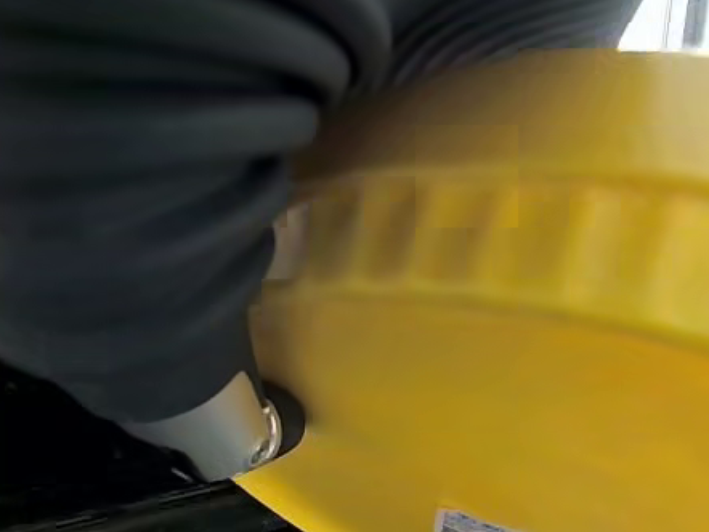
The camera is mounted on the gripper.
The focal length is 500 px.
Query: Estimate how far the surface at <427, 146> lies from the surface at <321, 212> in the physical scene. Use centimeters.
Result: Roughly 1.8 centimeters
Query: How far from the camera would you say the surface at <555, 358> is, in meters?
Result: Roughly 0.113 meters
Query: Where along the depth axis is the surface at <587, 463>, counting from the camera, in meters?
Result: Roughly 0.134 meters
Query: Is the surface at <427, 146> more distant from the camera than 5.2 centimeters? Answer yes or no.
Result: Yes
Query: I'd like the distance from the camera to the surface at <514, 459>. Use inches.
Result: Roughly 5.5 inches
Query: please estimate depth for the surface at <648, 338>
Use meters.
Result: Roughly 0.065 meters
